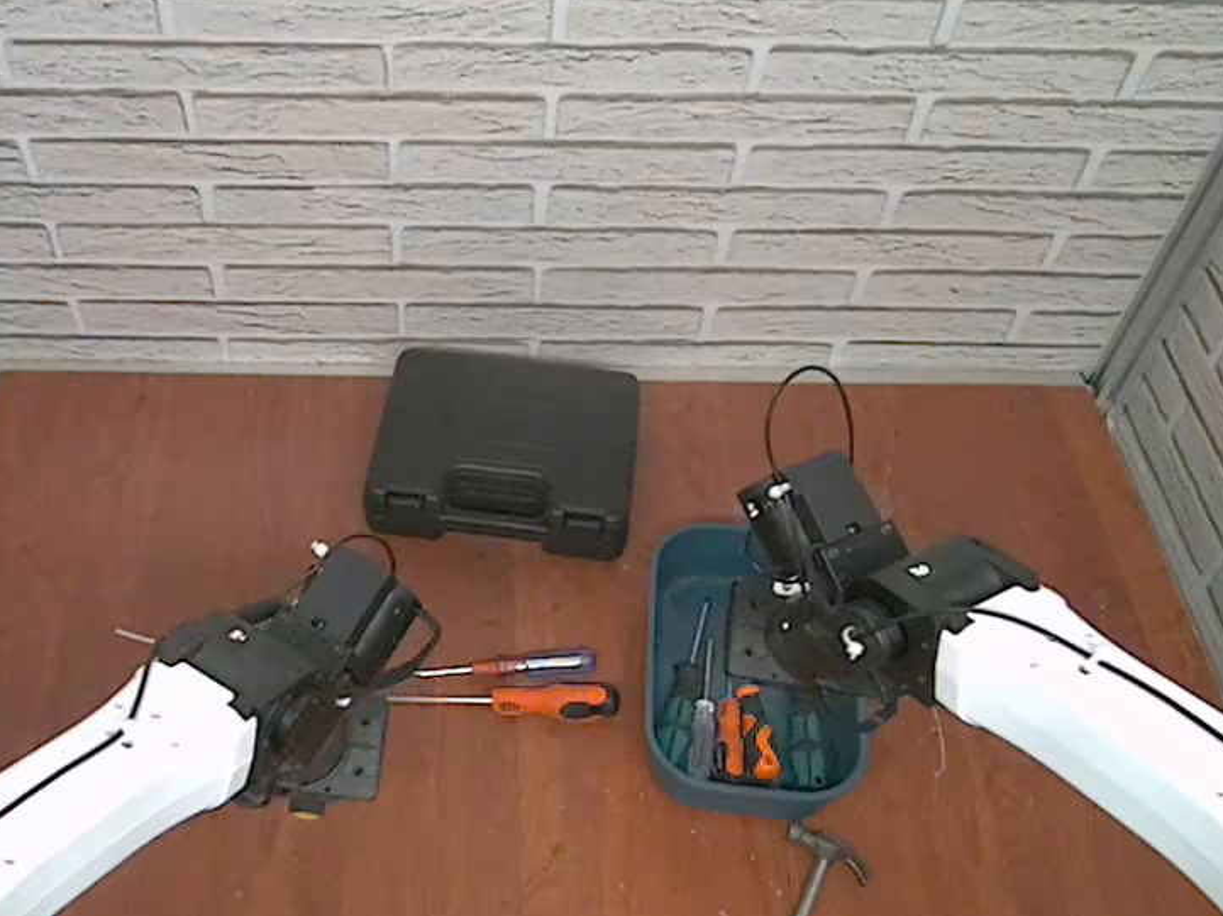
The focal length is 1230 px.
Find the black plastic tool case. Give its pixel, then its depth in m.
(441, 412), 1.164 m
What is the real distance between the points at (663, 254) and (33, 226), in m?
0.589
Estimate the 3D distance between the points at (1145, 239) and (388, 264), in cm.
70.9
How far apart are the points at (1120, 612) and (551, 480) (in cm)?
50.5
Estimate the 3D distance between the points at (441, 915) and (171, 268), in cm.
65.0
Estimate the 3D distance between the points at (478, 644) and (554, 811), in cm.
16.4
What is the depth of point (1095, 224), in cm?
113.2
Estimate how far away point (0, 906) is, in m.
0.461
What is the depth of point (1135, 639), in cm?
104.5
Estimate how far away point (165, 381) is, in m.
1.232
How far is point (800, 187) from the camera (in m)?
1.104
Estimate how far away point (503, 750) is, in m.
0.976
